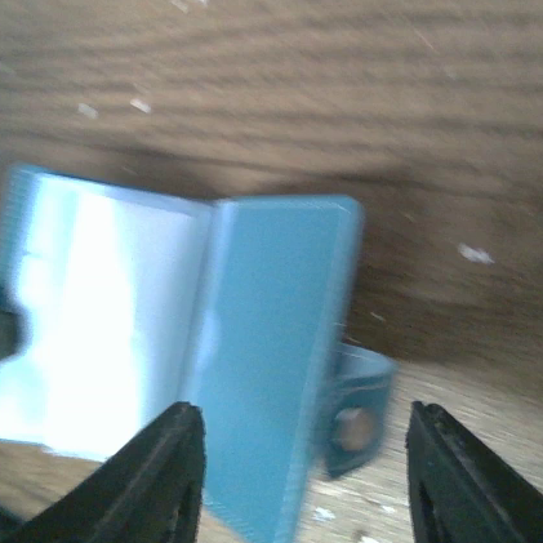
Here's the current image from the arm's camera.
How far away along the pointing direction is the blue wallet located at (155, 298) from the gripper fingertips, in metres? 0.086 metres
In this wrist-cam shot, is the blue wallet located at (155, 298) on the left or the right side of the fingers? Left
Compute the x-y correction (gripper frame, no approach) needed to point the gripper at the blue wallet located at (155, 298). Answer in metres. Left 0.054 metres, down 0.021 metres
